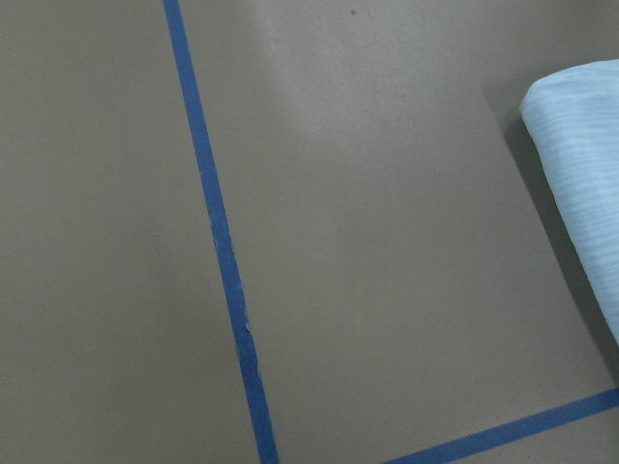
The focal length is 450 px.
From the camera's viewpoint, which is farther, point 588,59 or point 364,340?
point 588,59

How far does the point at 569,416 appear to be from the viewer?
0.258 m

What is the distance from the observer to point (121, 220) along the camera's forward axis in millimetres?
260

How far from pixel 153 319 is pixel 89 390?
47mm

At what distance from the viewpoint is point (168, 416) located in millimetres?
237

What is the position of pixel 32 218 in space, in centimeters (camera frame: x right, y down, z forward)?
(-15.8, -0.9, 25.6)

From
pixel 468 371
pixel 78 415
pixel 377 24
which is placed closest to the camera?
pixel 78 415

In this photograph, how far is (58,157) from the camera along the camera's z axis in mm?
266

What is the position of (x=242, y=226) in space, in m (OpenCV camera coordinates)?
(-0.040, -0.005, 0.267)

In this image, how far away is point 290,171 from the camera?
0.279 m

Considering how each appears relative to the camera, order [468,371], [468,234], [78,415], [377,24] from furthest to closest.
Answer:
1. [377,24]
2. [468,234]
3. [468,371]
4. [78,415]

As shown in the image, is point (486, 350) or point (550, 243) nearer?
point (486, 350)

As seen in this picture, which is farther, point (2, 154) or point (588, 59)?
point (588, 59)

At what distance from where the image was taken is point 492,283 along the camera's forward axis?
0.897ft

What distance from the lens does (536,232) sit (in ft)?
0.935

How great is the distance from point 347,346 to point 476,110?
0.588 ft

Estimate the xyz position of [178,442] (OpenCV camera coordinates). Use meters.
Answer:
(-0.069, 0.108, 0.234)

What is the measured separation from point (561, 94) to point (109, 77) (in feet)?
0.940

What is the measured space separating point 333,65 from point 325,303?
0.158 meters

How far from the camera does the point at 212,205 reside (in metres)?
0.268

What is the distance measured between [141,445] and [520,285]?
233 millimetres

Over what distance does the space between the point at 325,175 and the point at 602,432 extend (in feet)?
0.722

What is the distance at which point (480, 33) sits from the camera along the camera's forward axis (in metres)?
0.320
